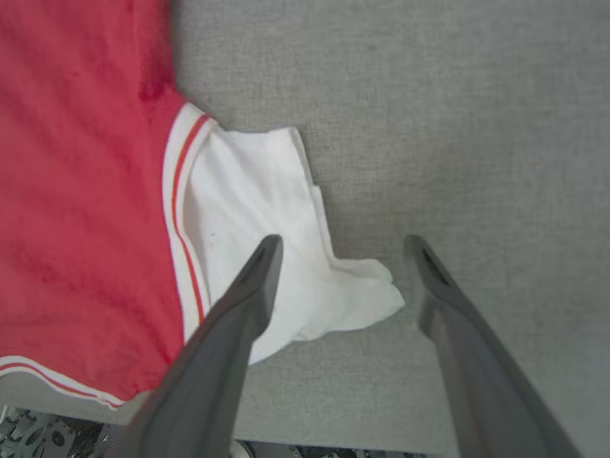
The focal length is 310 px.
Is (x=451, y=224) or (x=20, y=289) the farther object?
(x=20, y=289)

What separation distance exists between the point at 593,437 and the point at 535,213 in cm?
12.1

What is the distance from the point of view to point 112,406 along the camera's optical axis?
217mm

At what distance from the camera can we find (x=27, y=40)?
200mm

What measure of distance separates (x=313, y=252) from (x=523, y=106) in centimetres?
12.5

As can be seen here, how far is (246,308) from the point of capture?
3.27 inches

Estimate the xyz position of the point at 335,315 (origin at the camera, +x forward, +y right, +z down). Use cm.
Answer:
(16.2, 1.6, 4.5)

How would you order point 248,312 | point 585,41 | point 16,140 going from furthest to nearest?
point 16,140 > point 585,41 > point 248,312

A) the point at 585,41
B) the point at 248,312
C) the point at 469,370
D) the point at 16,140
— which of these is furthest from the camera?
the point at 16,140

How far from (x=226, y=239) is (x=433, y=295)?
119mm

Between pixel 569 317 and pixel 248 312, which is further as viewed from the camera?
pixel 569 317

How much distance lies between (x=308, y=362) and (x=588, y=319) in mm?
145

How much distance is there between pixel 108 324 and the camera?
0.200m

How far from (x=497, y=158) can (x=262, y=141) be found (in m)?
0.118

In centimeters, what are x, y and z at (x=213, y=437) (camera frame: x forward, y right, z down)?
(6.2, -1.8, 4.0)

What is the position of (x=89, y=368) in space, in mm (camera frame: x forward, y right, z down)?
(211, -138, 90)

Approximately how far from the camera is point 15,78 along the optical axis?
0.206m

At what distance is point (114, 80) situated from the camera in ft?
0.616

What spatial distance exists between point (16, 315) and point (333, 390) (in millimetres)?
218

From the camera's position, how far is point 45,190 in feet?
0.675

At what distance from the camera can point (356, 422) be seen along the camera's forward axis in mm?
169

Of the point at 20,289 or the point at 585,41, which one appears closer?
the point at 585,41

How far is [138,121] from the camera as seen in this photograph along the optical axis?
18.3 centimetres
